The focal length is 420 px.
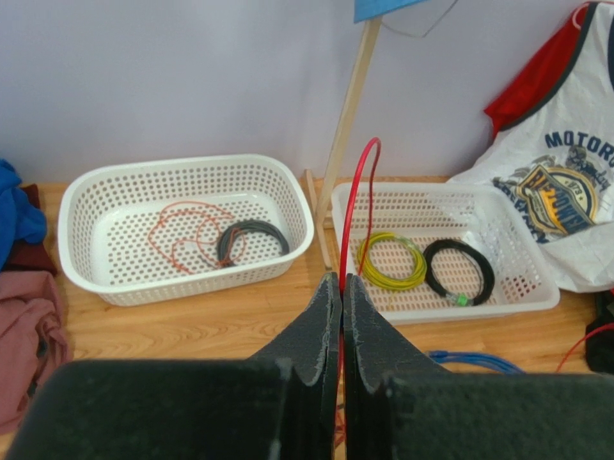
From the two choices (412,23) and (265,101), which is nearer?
(412,23)

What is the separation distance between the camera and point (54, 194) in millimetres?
750

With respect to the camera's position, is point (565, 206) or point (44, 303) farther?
point (565, 206)

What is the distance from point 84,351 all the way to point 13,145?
1.169 ft

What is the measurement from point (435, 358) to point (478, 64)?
0.515 meters

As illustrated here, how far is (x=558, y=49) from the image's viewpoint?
0.681m

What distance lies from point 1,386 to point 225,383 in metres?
0.609

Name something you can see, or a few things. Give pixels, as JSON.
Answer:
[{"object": "red cable", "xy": [352, 197]}]

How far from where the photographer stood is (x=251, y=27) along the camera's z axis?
23.99 inches

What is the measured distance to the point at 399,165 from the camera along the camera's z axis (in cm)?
88.1

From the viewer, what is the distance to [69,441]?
31 mm

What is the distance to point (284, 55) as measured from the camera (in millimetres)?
651

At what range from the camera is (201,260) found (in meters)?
0.697

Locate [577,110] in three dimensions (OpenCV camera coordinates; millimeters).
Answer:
(468, -208, 674)

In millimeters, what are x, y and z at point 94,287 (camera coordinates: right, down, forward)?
(-271, 74, 557)

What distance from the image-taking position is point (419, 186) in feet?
2.436

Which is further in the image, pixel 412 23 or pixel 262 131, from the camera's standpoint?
pixel 262 131

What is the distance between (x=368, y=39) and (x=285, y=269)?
0.365 m
